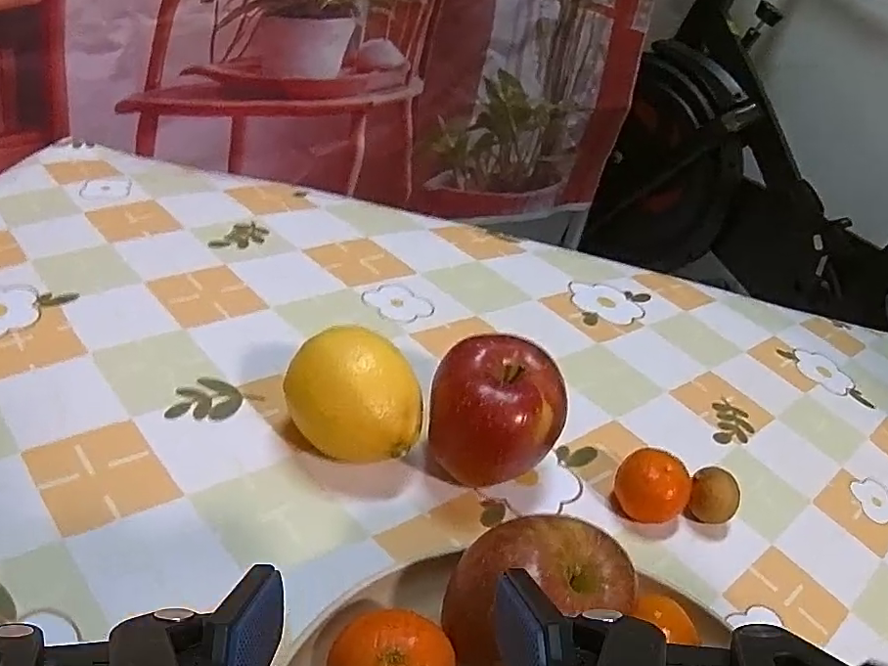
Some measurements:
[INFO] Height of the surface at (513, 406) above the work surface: 4.9 centimetres
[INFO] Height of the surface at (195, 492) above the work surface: 0.0 centimetres
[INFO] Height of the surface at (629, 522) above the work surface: 0.0 centimetres
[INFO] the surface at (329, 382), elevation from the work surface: 4.2 centimetres
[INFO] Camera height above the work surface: 22.7 centimetres
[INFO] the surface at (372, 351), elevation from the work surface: 4.9 centimetres
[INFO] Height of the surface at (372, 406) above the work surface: 3.8 centimetres
